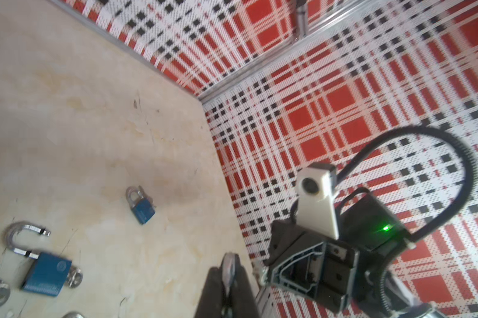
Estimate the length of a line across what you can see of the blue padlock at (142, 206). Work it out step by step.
True size ≈ 6.6 cm
Endpoints: (129, 187), (150, 218)
Size in pixels = sqrt((150 - 129)^2 + (218 - 187)^2) = 37 px
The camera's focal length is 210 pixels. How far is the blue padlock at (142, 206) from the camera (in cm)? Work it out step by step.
Depth = focal length * true size / size in pixels = 210 * 6.6 / 37 = 37.5 cm
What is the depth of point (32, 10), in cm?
34.2
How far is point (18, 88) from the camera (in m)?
0.281
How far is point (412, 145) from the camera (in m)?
0.620
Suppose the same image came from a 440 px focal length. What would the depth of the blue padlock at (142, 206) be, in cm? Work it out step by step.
Depth = focal length * true size / size in pixels = 440 * 6.6 / 37 = 78.5 cm
